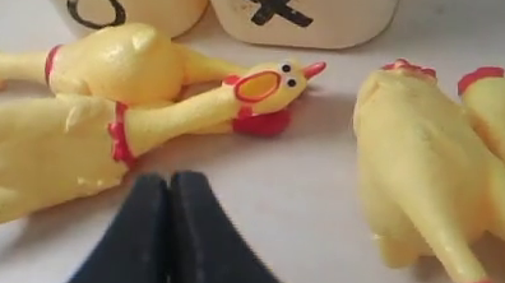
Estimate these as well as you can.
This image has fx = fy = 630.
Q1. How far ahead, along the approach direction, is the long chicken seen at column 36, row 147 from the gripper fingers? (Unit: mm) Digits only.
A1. 315

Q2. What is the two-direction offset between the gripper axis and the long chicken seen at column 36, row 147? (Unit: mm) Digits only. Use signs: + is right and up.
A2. (-95, -160)

